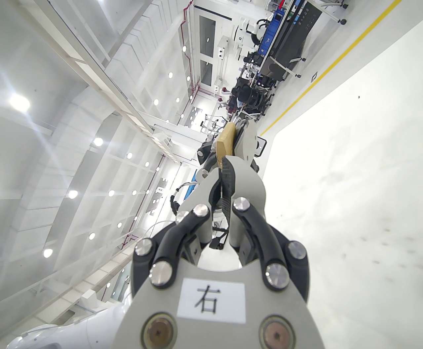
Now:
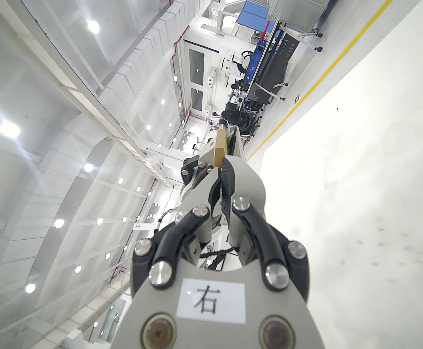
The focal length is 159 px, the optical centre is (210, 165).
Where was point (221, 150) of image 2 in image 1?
moved
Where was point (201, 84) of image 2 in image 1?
[211, 55]
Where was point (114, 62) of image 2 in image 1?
[120, 31]
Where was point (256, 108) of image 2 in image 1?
[268, 85]
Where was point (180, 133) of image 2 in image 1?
[188, 109]
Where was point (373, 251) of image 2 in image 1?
[374, 248]
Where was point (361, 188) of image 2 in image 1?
[373, 187]
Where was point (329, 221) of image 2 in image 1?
[336, 214]
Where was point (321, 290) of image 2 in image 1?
[319, 277]
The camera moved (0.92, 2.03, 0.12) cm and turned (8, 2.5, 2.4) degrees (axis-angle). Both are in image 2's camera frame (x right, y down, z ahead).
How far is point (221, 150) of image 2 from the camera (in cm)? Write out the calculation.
Same point in image 1: it moved, so can't triangulate
Estimated depth ≈ 17.8 cm
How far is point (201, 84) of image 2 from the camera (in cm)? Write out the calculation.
Same point in image 1: (211, 55)
Lens distortion: small
With the camera's turn undone = (211, 55) rotated by (-8, -2.5, -2.4) degrees = (200, 85)
Disparity in x = 200 − 201 = -1 px, too small to triangulate
Estimated depth ≈ 707.5 cm
